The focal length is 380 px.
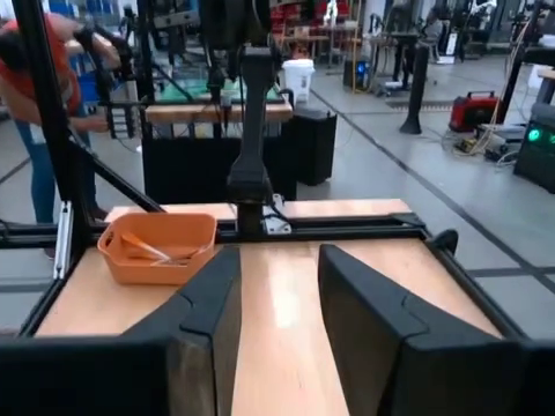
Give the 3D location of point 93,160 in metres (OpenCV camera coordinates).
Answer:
(-0.363, -0.095, 0.704)

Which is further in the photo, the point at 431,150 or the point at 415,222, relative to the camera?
the point at 431,150

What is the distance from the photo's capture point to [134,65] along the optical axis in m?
2.23

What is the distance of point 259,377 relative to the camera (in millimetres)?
501

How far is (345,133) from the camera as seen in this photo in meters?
4.75

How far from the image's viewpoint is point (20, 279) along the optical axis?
203.0 centimetres

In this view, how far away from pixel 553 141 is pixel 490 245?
4.606ft

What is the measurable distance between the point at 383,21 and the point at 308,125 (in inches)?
146.45

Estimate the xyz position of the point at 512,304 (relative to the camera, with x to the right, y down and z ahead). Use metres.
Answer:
(1.189, 0.492, 2.007)

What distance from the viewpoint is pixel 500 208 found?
300.0 centimetres

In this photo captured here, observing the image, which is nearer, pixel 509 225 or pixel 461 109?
pixel 509 225

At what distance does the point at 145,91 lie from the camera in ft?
7.18

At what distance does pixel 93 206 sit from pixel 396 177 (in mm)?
3105

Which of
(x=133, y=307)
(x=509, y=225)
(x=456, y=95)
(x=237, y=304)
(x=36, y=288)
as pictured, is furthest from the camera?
(x=456, y=95)

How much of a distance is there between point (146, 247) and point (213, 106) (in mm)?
1469

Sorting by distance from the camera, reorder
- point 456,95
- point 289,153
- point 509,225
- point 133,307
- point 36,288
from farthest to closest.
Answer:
point 456,95 > point 509,225 > point 289,153 > point 36,288 > point 133,307

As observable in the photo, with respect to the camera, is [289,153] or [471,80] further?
[471,80]

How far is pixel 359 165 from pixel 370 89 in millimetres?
3049

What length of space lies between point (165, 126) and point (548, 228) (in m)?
2.65

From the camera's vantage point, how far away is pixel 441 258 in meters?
0.77

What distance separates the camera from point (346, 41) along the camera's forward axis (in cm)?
622.2

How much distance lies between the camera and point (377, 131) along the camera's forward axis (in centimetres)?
485.8

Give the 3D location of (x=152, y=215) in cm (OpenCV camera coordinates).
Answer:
(-25.6, 1.5, 74.0)
